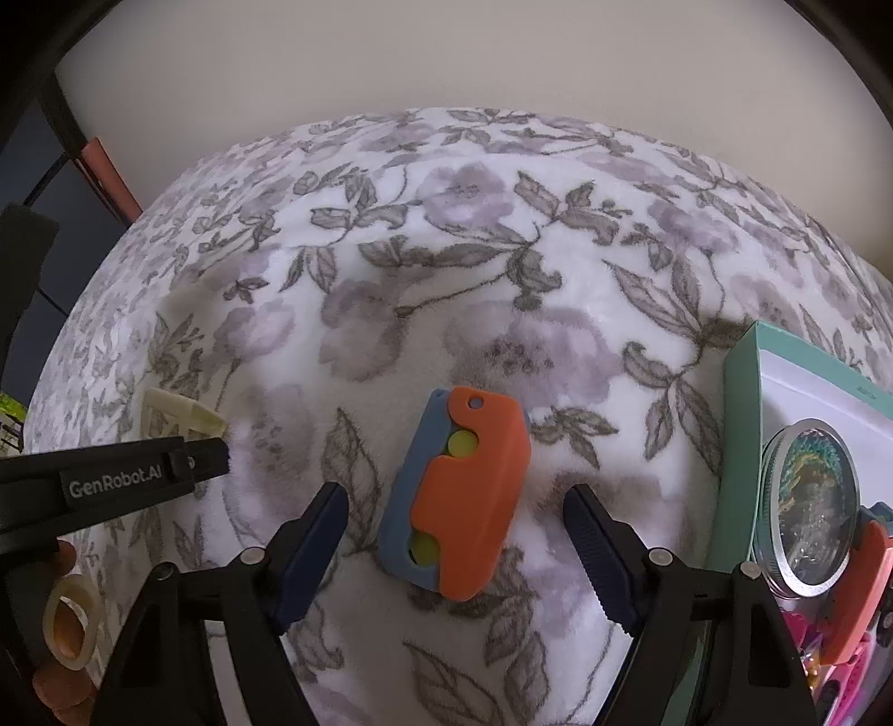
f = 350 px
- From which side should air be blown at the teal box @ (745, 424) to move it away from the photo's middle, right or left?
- Left.
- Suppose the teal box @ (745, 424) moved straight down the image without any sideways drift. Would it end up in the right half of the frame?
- Yes.
